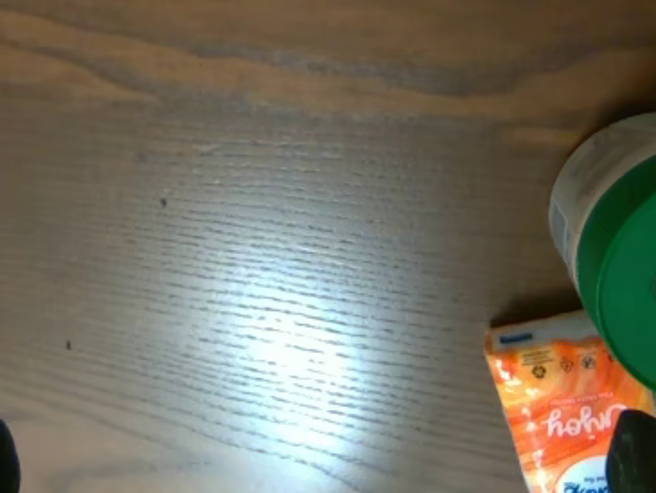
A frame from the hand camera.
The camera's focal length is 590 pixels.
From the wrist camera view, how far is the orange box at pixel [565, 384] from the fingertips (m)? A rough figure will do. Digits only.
0.15
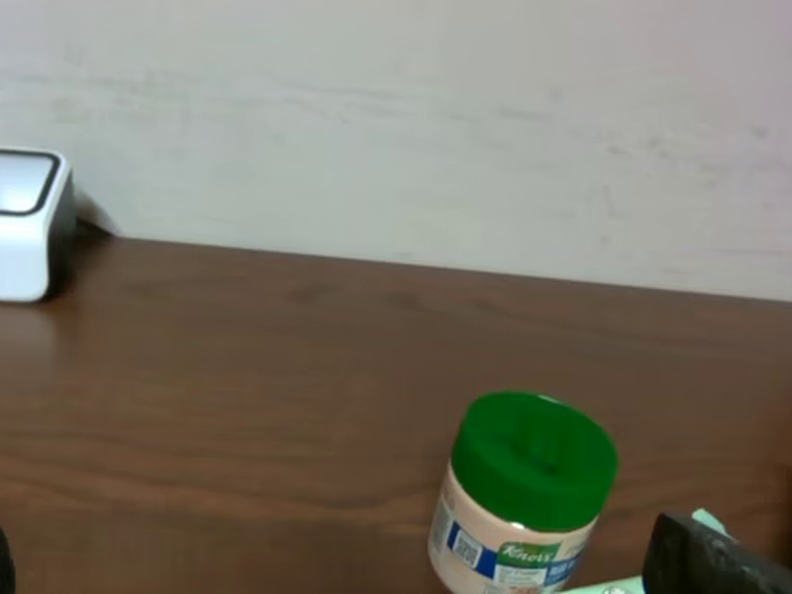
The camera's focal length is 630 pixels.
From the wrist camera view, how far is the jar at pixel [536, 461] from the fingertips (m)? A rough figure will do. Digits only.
0.18
